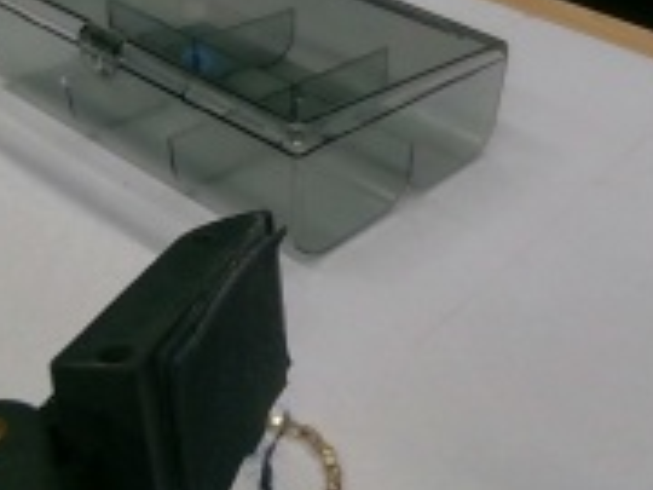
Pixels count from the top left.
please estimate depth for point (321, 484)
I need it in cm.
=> Approximately 20.4 centimeters.
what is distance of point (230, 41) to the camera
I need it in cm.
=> Approximately 36.6 centimeters.
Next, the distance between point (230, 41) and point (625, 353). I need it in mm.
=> Approximately 224 millimeters.
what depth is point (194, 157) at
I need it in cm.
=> Approximately 28.8 centimeters.
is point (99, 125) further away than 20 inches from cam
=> No.
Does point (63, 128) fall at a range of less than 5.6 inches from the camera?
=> No.
